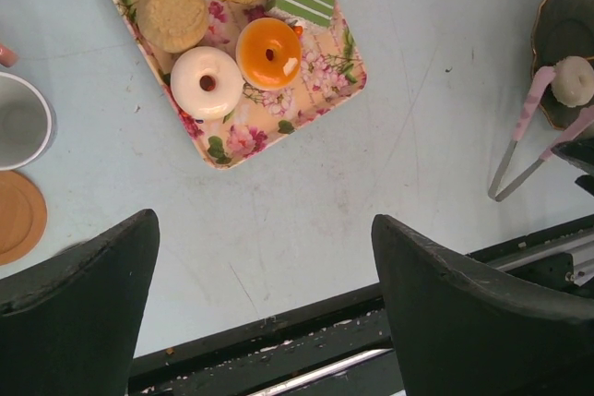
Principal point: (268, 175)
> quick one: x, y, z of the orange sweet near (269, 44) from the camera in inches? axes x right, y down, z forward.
(0.0, -5.1, 15.4)
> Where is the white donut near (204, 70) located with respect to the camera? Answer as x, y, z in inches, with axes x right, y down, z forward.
(-2.4, -3.9, 14.7)
